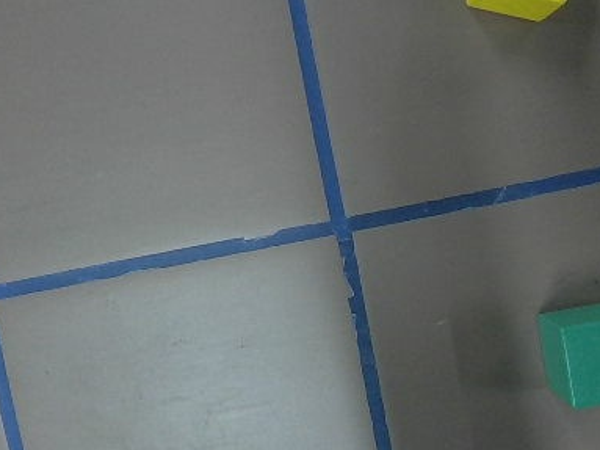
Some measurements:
Q: camera to the green cube at pixel (596, 355) distance pls
(in inches) Number only.
A: 16.4
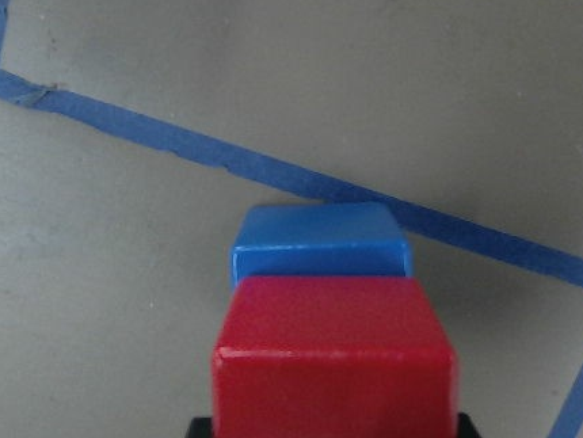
Q: camera to the surface at (479, 65) distance pls
(in inches) Number only.
A: 8.2
